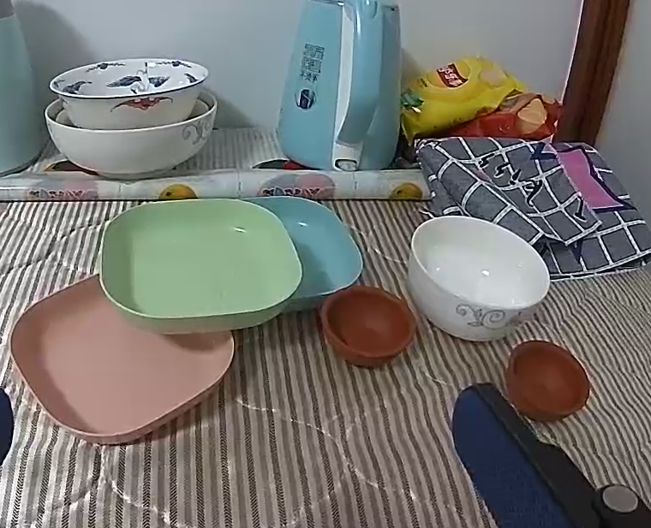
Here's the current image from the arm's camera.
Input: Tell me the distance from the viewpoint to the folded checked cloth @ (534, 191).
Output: 56.3 cm
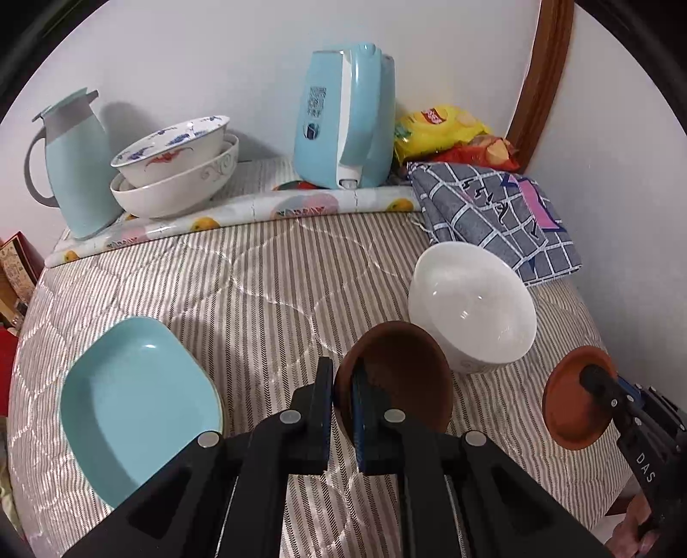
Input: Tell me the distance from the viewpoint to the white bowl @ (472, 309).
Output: 23.6 cm
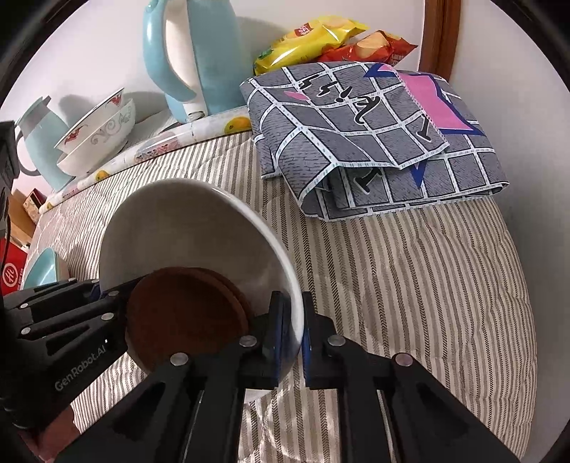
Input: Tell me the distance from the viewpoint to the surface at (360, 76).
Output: 17.2 cm
